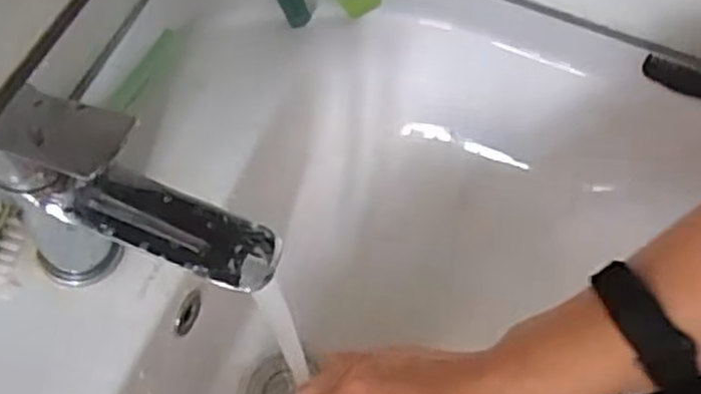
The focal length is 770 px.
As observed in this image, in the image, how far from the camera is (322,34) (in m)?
0.562

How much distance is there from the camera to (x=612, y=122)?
1.871 ft

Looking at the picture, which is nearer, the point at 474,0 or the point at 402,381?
the point at 402,381

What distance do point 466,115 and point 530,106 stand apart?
47 mm

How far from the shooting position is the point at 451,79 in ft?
1.891

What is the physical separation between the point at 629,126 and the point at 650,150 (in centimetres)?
2.4

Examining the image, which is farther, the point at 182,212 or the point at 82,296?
the point at 82,296

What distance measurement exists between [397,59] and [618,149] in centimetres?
17.9

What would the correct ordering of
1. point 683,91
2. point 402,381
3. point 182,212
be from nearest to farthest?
1. point 182,212
2. point 402,381
3. point 683,91

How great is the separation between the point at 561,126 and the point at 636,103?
0.056 m

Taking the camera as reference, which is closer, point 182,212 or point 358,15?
point 182,212

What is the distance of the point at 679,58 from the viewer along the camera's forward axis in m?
0.557

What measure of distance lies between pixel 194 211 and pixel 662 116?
36.0cm

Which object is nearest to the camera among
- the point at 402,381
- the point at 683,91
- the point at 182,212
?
the point at 182,212

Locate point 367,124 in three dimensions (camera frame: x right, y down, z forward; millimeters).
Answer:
(14, -57, 597)

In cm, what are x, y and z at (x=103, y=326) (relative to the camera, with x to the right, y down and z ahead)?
(-14.4, 7.5, 45.6)

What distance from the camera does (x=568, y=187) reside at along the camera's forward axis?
60.1 centimetres

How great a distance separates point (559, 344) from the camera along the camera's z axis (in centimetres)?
40.1

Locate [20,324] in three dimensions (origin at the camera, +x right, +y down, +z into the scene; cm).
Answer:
(-18.9, 7.2, 44.8)

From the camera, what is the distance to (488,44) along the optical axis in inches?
22.17

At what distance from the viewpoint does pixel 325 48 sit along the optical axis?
0.567m

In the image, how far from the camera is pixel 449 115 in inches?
23.20

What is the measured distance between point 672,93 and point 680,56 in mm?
31
